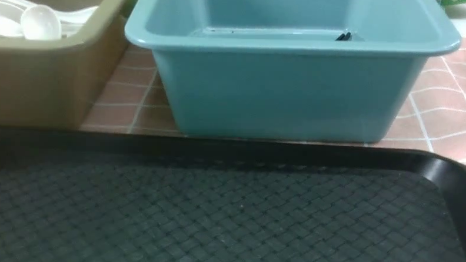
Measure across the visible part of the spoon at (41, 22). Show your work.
Real size ≈ 4.2 cm
Edge pixels: (20, 22), (59, 22)
Apparent size = 59 − 20 = 39 px
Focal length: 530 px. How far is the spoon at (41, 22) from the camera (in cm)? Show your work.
Distance from the camera = focal length × real size / apparent size = 530 × 4.2 / 39 = 57.1 cm
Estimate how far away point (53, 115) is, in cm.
42.3
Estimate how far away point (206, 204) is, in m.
0.371
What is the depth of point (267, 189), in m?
0.386
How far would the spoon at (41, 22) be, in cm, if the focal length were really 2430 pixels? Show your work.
Distance from the camera = focal length × real size / apparent size = 2430 × 4.2 / 39 = 261.7 cm
